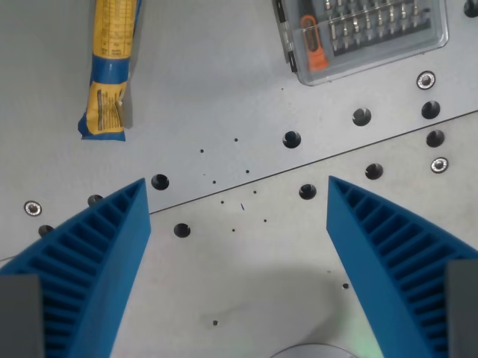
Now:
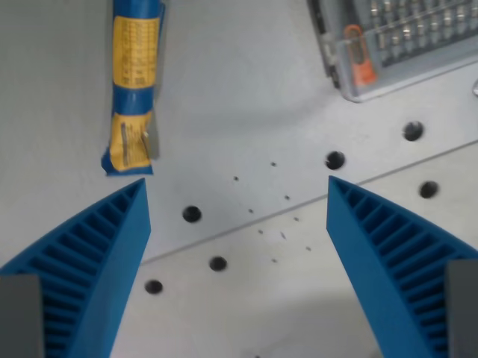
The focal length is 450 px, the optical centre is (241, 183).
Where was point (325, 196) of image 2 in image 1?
[282, 173]
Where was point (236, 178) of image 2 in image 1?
[202, 151]
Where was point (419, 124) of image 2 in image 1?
[367, 111]
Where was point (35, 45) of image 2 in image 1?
[24, 15]
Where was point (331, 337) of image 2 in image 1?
[284, 306]
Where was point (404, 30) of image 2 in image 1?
[354, 22]
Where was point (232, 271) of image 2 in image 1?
[195, 239]
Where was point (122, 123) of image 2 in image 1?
[99, 90]
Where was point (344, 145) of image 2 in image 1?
[300, 126]
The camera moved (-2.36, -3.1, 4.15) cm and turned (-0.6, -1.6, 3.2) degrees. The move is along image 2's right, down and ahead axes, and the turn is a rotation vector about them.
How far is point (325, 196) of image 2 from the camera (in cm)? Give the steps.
Same point in image 1: (282, 173)
Lens distortion: small
Without the rotation = (282, 173) rotated by (0.6, 1.6, -3.2) degrees = (294, 166)
Parallax in x = 294 - 325 = -31 px
Pixels from centre = 294 - 241 = 53 px
Depth = (focal length · move right - pixels from centre · move ahead) / parallax = (450 · (-2.36) - 53 · 4.15) / (-31) = (-1062 - 219.95) / (-31) = -1281.95 / (-31) = 41.4 cm
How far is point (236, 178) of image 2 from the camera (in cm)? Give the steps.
Same point in image 1: (202, 151)
Lens distortion: small
Without the rotation = (202, 151) rotated by (0.6, 1.6, -3.2) degrees = (213, 148)
Parallax in y = 148 - 178 = -30 px
Pixels from centre = 148 - 183 = -35 px
Depth = (focal length · move down - pixels from centre · move ahead) / parallax = (450 · (-3.1) - (-35) · 4.15) / (-30) = (-1395 - (-145.25)) / (-30) = -1249.75 / (-30) = 41.7 cm
